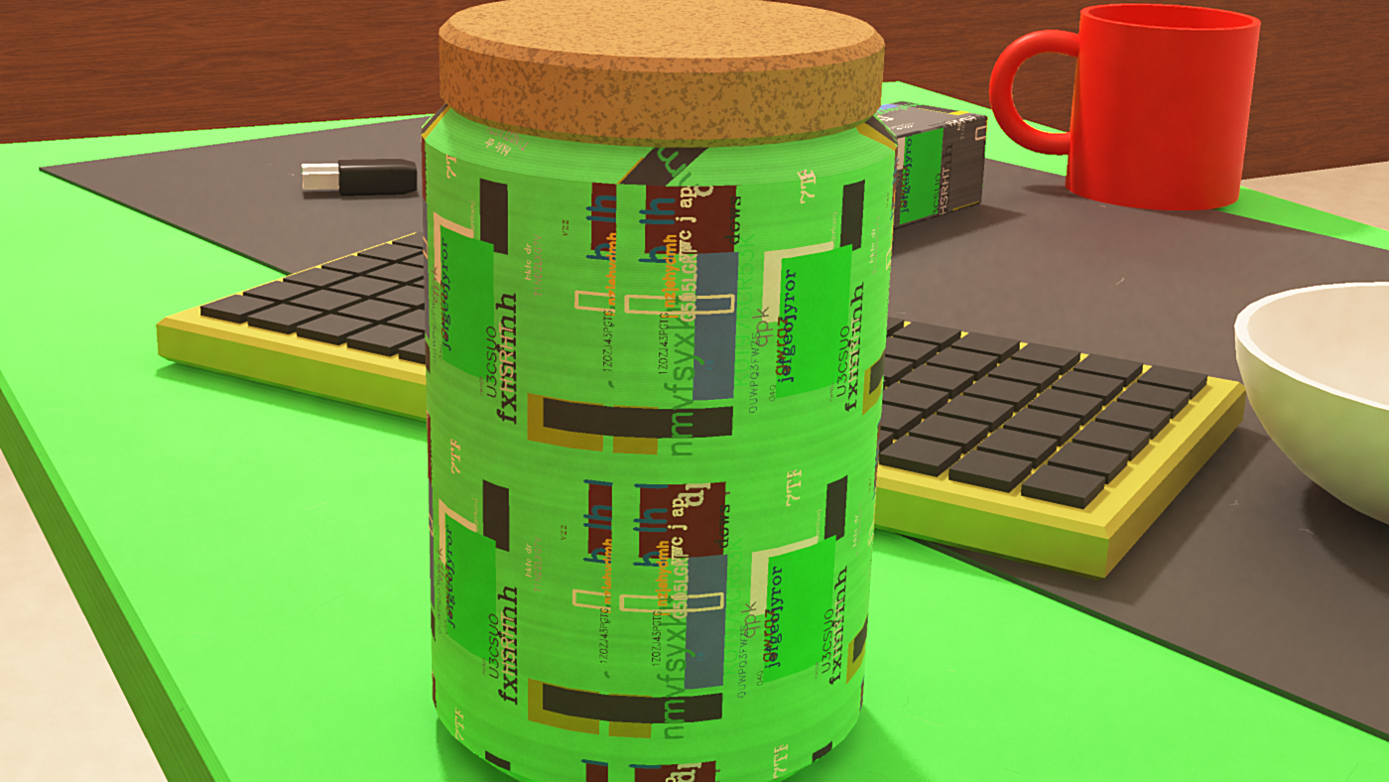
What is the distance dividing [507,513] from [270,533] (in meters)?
0.151

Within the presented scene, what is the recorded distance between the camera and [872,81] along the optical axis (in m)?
0.336

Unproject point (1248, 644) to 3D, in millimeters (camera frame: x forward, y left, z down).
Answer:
(426, -123, 56)

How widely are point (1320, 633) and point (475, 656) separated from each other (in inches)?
7.77

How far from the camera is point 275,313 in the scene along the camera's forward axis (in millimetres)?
583

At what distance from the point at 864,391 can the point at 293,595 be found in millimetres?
160

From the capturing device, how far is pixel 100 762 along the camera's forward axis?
68.30 inches

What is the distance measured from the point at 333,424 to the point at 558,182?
0.815 feet

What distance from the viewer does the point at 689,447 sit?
0.328 metres

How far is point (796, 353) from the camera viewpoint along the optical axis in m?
0.330

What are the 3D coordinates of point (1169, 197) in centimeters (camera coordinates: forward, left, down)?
(81.3, -20.2, -8.2)

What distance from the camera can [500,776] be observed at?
367 millimetres

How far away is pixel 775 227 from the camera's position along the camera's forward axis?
1.050ft

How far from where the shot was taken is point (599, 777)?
35.0cm

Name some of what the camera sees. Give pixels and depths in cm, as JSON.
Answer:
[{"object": "mug", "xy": [1145, 103], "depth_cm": 80.3}, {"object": "jar", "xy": [654, 383], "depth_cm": 32.4}]

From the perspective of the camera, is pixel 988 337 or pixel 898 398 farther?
pixel 988 337

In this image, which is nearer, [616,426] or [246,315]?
[616,426]

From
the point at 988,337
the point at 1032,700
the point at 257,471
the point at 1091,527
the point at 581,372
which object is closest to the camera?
the point at 581,372
